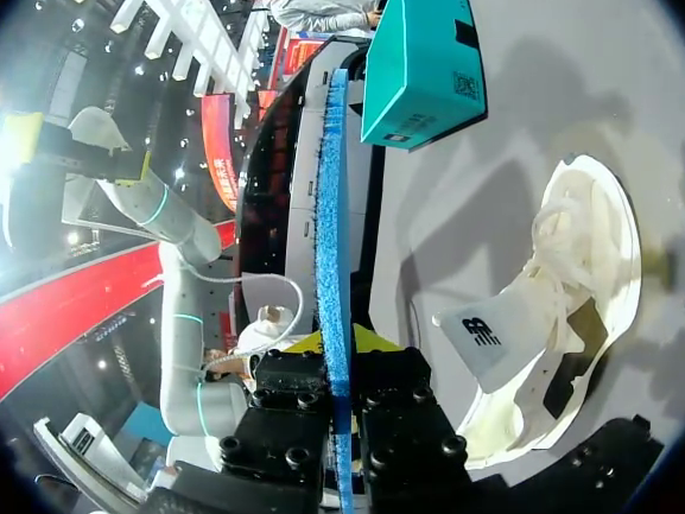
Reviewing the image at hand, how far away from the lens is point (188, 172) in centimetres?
431.3

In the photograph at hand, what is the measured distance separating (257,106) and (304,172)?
3262 mm

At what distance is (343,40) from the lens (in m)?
2.18

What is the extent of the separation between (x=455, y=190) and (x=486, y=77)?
0.21m

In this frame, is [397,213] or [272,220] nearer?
[397,213]

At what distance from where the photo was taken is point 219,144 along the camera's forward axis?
13.964ft

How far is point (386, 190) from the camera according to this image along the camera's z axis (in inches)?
34.11

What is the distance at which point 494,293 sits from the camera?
0.30 metres

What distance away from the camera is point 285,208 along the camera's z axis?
102.84 inches

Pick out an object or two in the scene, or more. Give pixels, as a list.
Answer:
- shoe (576, 284)
- insole (334, 235)

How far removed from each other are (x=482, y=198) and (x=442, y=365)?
0.30 meters

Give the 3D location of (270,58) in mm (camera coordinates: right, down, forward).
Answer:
(-1658, -4411, 4188)

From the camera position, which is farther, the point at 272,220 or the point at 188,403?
the point at 272,220

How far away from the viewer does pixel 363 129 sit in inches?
23.45

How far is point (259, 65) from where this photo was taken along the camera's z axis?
4.22 metres

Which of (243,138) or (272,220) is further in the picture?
(243,138)

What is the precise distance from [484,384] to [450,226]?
0.38m

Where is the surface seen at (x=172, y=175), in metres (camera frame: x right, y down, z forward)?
(-3.580, -1.637, 4.205)
